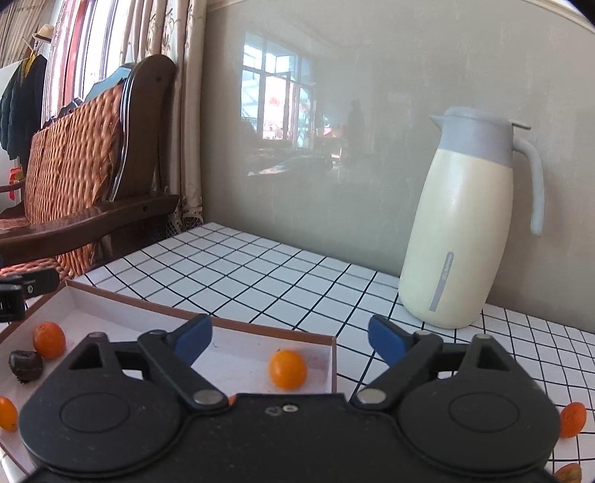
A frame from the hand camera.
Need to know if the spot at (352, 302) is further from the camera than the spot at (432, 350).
yes

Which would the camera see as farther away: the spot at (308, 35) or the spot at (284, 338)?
the spot at (308, 35)

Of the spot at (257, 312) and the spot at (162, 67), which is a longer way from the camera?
the spot at (162, 67)

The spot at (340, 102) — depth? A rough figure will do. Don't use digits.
forty-three centimetres

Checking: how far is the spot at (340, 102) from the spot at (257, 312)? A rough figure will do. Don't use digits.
thirty-seven centimetres

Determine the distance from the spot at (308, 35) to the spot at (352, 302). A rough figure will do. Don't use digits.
forty-eight centimetres

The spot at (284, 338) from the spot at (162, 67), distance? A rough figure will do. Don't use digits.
sixty-two centimetres

